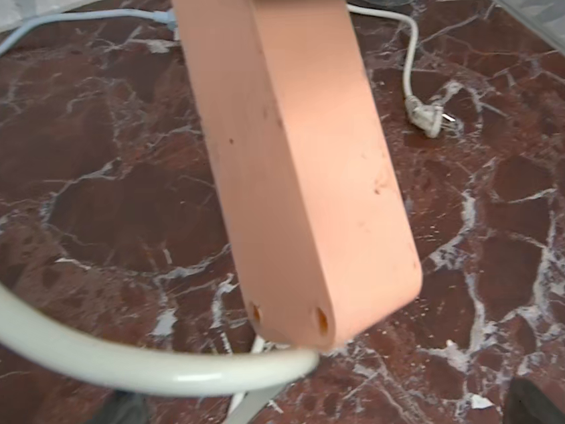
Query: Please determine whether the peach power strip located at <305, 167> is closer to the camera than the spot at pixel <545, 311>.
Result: Yes
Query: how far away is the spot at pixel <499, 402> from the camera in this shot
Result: 35.5cm
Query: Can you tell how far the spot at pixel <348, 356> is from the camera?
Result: 36.7cm
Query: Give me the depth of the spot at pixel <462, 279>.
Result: 39.9cm
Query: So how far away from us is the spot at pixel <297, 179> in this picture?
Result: 10.9cm
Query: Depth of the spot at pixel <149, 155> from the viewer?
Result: 44.4cm
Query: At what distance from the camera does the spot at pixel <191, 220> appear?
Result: 41.5cm
